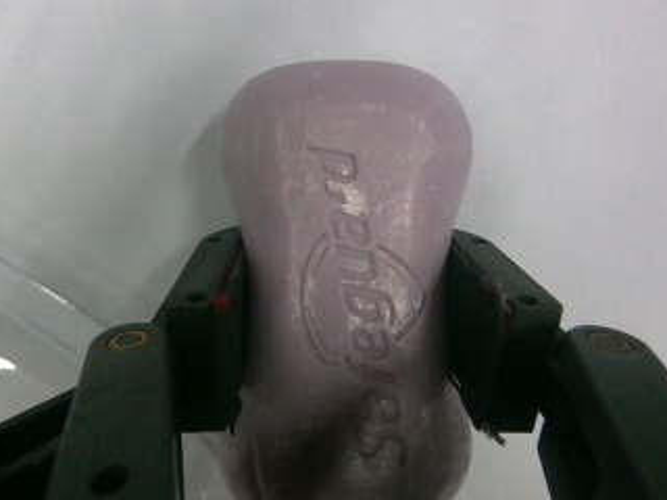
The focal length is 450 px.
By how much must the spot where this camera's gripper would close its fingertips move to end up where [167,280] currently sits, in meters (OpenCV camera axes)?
(-0.044, 0.000, 0.000)

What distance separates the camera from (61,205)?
0.364 feet

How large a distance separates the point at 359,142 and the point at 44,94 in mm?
85

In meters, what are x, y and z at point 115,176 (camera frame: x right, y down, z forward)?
(-0.056, -0.019, 0.112)

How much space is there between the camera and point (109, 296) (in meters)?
0.113

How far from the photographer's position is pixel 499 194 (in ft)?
0.393

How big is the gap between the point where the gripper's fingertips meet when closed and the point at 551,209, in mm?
58

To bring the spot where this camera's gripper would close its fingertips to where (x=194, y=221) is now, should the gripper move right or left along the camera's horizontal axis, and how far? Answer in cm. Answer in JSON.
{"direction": "left", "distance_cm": 3.7}

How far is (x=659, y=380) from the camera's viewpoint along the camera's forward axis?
0.211 feet

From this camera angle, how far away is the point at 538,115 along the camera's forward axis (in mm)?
119

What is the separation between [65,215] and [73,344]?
3.4 centimetres

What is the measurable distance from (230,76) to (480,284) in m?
0.079

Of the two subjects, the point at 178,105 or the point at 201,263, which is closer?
the point at 201,263

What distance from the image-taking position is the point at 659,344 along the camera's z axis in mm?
125

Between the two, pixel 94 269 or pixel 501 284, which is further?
pixel 94 269

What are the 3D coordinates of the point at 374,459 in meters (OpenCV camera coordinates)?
(0.007, 0.036, 0.078)

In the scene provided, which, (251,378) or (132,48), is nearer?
(251,378)

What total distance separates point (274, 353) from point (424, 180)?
1.64 inches

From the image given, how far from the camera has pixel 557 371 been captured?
0.073 m

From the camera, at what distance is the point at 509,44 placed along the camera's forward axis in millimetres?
118

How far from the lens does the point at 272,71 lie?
0.087 m

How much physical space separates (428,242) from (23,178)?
101 millimetres

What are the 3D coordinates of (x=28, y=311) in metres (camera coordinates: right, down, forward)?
(-0.080, 0.016, 0.112)

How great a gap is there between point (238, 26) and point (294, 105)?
47 millimetres

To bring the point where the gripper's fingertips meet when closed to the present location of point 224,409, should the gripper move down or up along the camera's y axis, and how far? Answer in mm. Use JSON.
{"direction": "down", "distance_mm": 19}
